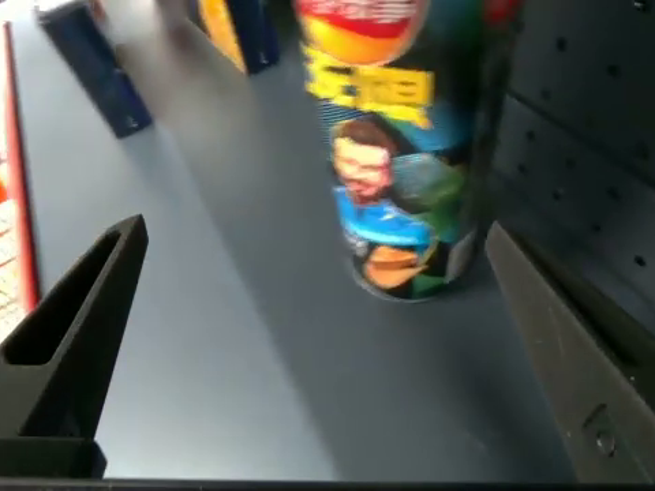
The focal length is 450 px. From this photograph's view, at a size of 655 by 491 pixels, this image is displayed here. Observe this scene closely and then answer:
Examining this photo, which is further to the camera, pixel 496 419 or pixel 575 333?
pixel 496 419

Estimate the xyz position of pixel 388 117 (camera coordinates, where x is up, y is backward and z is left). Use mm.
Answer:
(43, -152, -20)

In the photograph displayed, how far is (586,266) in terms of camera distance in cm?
24.2

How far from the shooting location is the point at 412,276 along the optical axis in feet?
0.72

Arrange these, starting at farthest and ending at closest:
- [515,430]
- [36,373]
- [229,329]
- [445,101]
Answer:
[229,329] > [515,430] > [445,101] > [36,373]

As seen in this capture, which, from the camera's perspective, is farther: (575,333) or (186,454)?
(186,454)

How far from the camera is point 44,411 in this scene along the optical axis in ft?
0.22

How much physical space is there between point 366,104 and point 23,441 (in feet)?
0.43

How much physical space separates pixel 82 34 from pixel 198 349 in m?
0.23

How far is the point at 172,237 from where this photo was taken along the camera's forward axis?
29.1cm

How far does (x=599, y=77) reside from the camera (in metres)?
0.19

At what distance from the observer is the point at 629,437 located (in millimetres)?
76

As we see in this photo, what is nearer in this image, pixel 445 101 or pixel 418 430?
pixel 445 101

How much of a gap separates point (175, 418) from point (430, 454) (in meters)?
0.13

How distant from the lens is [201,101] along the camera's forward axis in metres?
0.37

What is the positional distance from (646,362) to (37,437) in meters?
0.10

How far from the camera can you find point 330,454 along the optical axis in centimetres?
20.6

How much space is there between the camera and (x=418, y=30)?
4.99 inches

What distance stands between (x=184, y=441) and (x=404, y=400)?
11.0cm

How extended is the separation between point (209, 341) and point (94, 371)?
0.537ft

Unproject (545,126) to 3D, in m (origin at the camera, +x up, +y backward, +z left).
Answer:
(0.059, -0.230, -0.107)

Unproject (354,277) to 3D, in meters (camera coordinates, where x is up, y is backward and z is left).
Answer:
(-0.018, -0.258, -0.015)

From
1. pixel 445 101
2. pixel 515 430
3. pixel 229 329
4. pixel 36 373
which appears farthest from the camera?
pixel 229 329
